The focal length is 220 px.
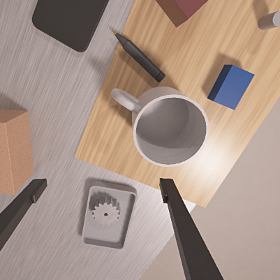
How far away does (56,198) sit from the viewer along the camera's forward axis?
1.180ft

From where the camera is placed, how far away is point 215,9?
277 millimetres

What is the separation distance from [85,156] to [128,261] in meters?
0.226

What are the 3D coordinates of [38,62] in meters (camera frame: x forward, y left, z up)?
(0.287, 0.137, 0.104)

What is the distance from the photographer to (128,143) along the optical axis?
331 millimetres

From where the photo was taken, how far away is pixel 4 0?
10.25 inches

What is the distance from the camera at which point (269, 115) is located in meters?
1.096

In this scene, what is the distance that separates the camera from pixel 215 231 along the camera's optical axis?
1323 mm

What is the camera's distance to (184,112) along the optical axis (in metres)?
0.316

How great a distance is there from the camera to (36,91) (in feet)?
0.982

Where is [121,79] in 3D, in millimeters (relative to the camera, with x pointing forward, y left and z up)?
(299, 26, 82)

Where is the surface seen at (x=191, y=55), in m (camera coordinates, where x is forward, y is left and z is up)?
(0.294, -0.067, 0.111)

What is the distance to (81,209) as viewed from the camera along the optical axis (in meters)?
0.370
